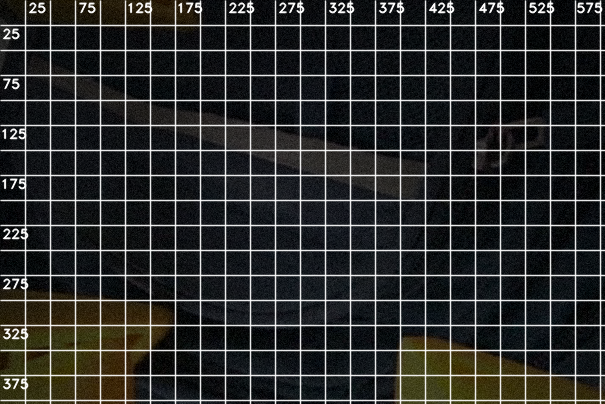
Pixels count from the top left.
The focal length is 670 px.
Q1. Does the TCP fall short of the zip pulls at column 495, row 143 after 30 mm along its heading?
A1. yes

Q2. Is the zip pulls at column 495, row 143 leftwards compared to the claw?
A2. no

